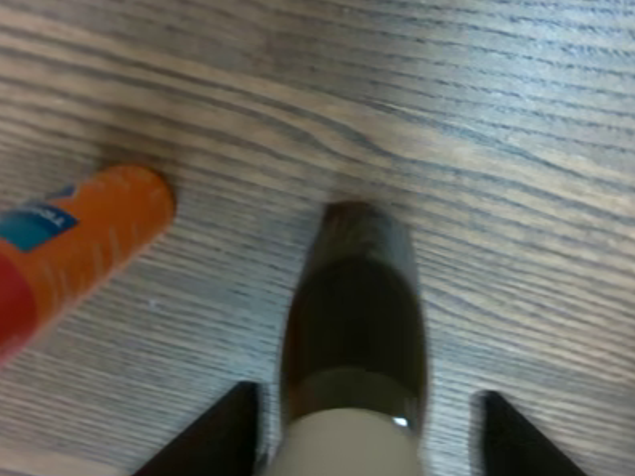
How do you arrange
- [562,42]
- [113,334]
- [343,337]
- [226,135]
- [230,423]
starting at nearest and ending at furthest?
[230,423], [343,337], [562,42], [226,135], [113,334]

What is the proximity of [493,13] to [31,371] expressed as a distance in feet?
0.669

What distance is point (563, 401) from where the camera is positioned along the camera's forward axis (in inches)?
7.17

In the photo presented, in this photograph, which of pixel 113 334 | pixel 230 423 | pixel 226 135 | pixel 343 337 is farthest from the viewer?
pixel 113 334

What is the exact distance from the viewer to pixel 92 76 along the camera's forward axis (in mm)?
167

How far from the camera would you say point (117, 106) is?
0.169 metres

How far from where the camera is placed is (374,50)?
15.3cm

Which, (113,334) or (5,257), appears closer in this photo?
(5,257)

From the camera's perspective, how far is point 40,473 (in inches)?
8.72

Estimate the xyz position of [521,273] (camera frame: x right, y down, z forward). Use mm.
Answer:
(68, 12, 169)

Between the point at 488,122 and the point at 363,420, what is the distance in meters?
0.107

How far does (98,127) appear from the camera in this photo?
172mm

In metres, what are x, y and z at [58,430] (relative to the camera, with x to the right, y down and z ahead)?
(-0.100, 0.075, 0.213)

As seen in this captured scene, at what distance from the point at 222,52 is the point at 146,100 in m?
0.029

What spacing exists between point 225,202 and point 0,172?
0.247 feet

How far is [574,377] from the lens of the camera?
0.586 feet

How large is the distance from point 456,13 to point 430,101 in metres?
0.026

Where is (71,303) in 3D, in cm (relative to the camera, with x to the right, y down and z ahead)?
(-5.6, 1.5, 12.6)

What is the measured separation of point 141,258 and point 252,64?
7.6cm

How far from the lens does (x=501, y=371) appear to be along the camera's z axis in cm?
18.1

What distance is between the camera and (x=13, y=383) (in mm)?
209

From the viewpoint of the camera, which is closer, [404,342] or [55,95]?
[404,342]
